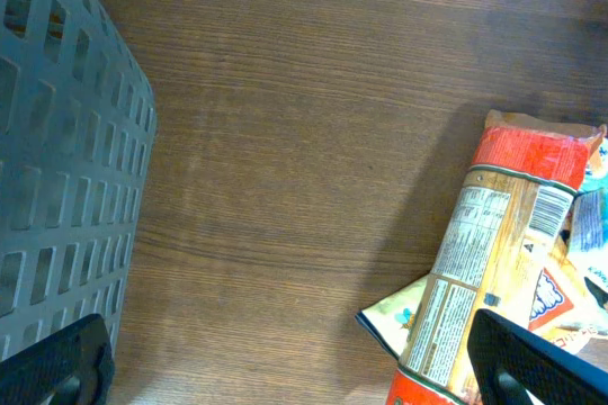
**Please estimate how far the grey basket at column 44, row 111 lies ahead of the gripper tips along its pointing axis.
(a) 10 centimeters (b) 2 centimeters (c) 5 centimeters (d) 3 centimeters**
a

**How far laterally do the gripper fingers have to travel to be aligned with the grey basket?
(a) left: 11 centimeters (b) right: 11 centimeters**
a

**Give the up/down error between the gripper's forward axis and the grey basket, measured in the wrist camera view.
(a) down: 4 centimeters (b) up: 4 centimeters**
b

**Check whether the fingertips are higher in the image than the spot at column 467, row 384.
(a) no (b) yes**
b

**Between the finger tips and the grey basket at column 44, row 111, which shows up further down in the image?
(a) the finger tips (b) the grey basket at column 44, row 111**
a

